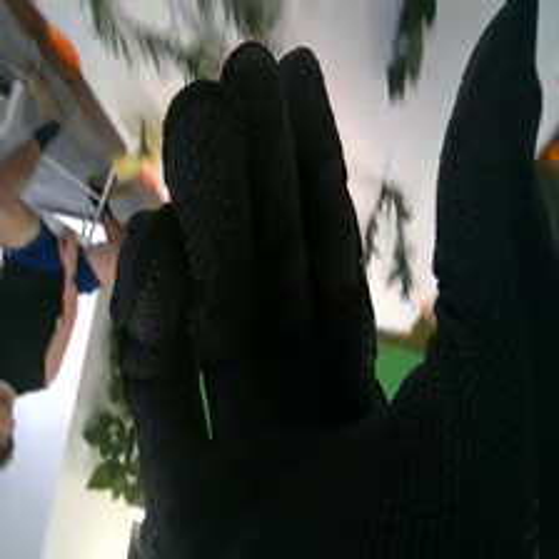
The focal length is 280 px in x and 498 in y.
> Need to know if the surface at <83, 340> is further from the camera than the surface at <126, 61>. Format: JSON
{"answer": true}
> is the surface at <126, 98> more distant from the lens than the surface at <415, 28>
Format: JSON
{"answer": true}
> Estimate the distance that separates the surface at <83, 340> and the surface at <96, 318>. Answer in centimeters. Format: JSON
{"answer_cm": 14.7}
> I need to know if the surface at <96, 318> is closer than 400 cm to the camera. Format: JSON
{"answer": true}
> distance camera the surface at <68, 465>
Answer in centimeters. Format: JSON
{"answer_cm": 243.2}
